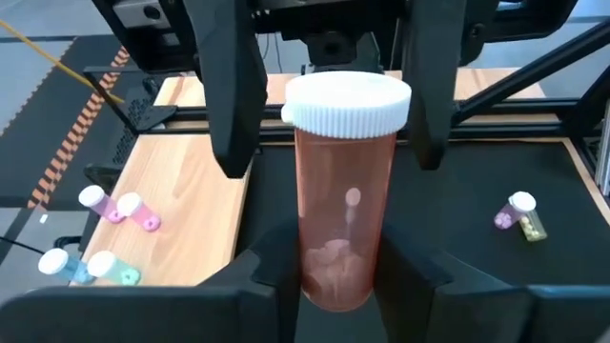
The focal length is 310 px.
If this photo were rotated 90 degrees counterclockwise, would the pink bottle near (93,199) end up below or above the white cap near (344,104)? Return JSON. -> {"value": "below"}
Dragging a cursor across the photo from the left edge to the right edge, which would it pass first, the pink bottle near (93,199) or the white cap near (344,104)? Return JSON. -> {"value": "the pink bottle"}
